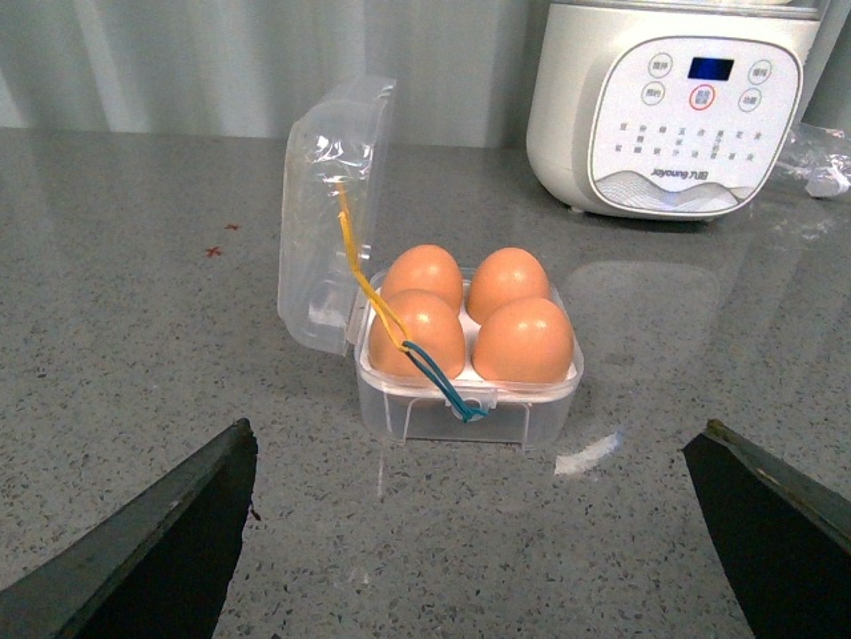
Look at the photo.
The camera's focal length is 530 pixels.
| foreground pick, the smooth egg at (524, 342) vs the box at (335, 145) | The box |
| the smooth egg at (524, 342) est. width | 4.0 cm |
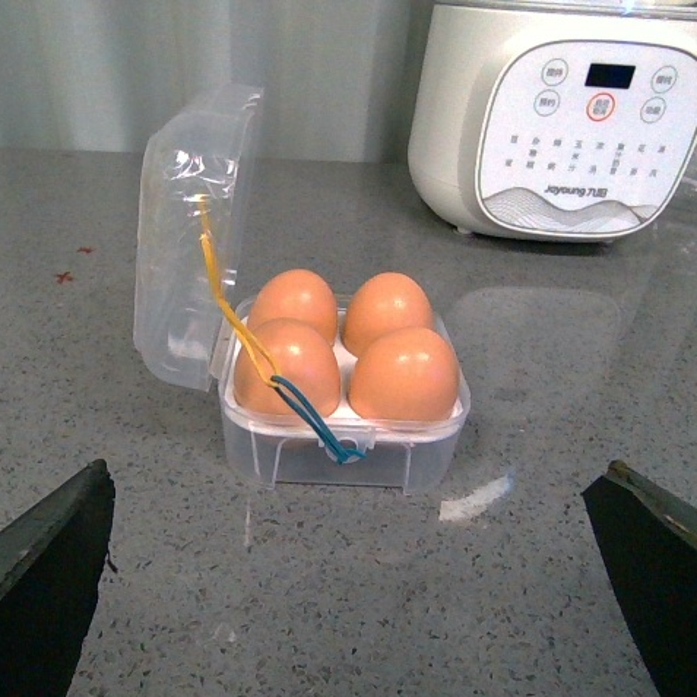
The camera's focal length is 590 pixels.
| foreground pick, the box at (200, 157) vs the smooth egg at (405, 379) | The box |
